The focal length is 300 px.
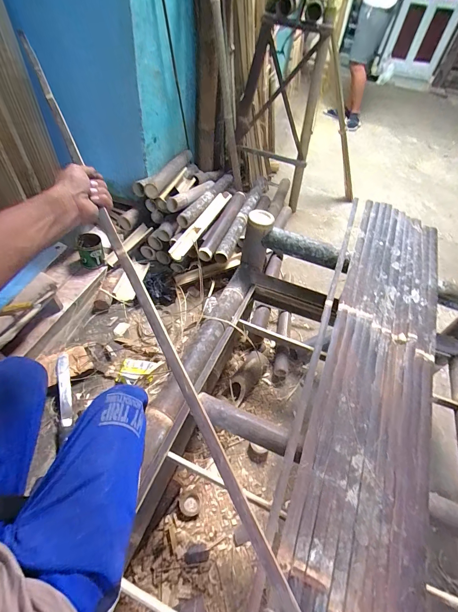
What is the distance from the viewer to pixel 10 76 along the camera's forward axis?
1.353 metres

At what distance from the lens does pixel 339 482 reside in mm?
529

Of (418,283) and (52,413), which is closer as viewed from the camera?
(418,283)

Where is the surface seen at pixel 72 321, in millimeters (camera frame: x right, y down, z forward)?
(-598, 60, 1155)

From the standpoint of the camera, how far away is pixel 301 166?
1622mm

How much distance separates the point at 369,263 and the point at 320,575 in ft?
2.228

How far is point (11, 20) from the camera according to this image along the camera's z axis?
3.548 feet

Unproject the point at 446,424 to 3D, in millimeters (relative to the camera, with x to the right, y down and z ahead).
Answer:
(737, 400, 1024)

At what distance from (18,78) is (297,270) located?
155.0cm

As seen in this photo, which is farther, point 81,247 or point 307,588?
point 81,247

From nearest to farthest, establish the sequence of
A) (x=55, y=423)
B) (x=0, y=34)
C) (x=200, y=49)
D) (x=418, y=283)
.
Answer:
1. (x=418, y=283)
2. (x=55, y=423)
3. (x=0, y=34)
4. (x=200, y=49)

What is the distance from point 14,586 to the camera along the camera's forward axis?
344 millimetres

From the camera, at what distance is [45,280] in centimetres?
102.0

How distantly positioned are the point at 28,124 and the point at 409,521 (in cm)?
217.8

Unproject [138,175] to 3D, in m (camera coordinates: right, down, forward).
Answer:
(-0.443, -0.637, 1.475)

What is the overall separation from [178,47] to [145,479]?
77.78 inches

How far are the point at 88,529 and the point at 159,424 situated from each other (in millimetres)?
221

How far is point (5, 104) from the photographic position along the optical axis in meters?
1.454

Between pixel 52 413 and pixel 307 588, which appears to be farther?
pixel 52 413

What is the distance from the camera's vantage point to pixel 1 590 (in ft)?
1.124

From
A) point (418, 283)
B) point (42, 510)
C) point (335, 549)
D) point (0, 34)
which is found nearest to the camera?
point (42, 510)

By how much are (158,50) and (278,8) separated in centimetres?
52.2

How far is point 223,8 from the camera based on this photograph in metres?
1.369
